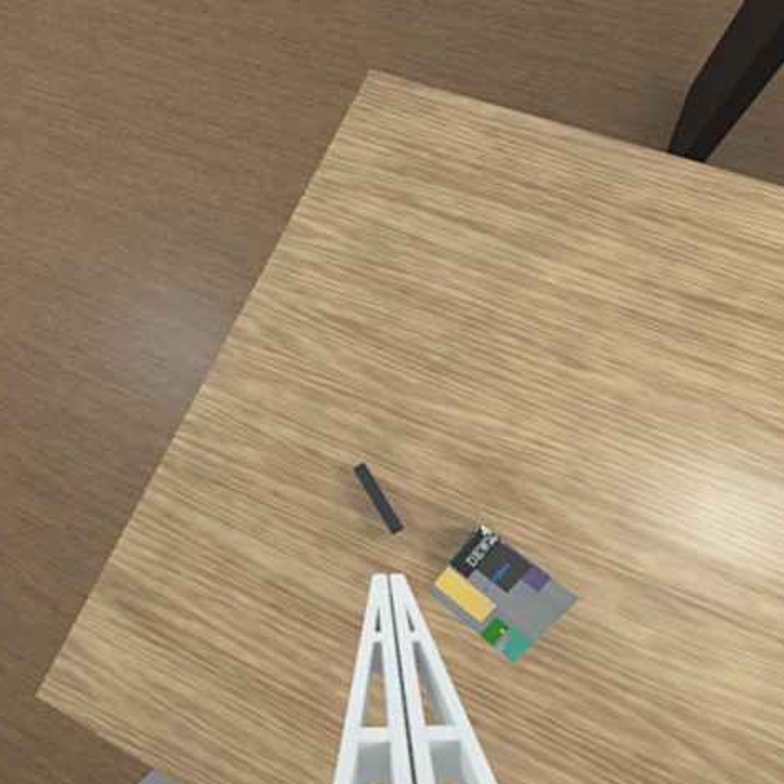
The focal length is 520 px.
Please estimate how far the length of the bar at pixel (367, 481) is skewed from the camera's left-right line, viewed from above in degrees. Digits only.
58

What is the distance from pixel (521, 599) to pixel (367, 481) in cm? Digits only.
14.5

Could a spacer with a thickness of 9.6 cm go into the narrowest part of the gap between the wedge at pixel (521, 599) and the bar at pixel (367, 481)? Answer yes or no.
no

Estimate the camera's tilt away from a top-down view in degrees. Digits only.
16

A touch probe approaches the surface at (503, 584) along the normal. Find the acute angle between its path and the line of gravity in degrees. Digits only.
34

